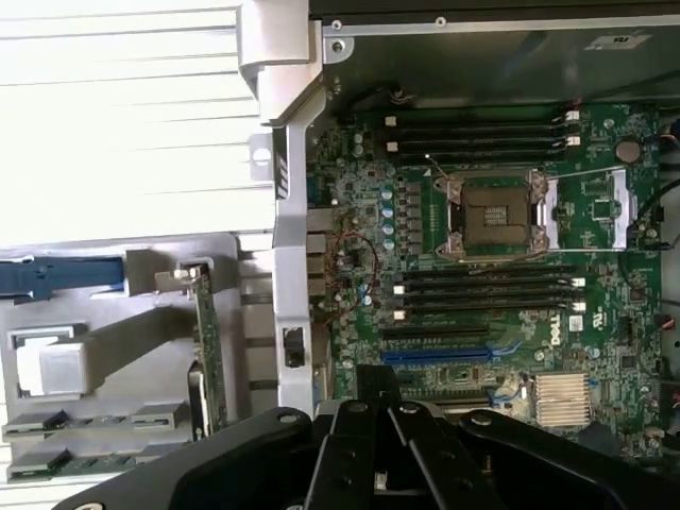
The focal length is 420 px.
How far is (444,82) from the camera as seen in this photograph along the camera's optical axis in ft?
1.006

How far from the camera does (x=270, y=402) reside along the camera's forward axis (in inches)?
14.77

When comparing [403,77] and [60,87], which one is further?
[60,87]

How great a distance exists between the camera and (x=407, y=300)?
354 mm

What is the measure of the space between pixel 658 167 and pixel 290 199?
1.100 ft

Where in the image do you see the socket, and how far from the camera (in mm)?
(497, 215), 352 mm

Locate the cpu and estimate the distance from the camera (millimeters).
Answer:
(49, 369), 229 millimeters

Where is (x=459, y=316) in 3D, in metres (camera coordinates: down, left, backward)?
(0.048, -0.103, -0.359)

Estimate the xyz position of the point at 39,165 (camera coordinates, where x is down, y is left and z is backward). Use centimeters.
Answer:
(-8.4, 26.7, -36.8)

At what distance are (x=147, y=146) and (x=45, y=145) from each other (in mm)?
91

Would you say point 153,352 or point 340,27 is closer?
point 340,27

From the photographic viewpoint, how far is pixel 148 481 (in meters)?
0.077

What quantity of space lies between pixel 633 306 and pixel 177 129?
42.8cm

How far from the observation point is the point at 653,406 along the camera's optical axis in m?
0.360

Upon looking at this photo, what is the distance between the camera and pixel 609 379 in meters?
0.363

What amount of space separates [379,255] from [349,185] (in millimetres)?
65

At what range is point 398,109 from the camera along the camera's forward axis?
35.2cm

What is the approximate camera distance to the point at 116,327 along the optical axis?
0.280 m

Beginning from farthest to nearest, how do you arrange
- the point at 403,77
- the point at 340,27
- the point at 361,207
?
the point at 361,207
the point at 403,77
the point at 340,27
